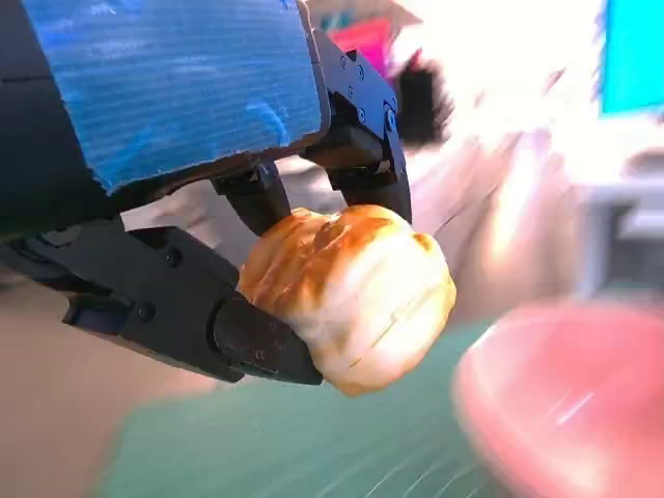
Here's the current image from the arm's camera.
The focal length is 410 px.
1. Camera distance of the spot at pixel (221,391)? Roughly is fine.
The depth is 16 inches.
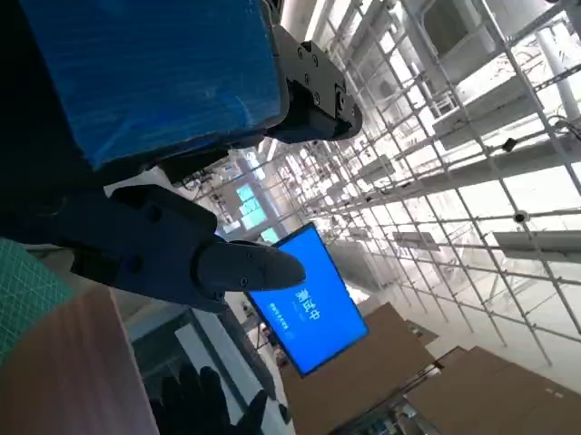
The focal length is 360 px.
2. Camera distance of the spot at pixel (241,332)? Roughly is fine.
The depth is 50 inches.
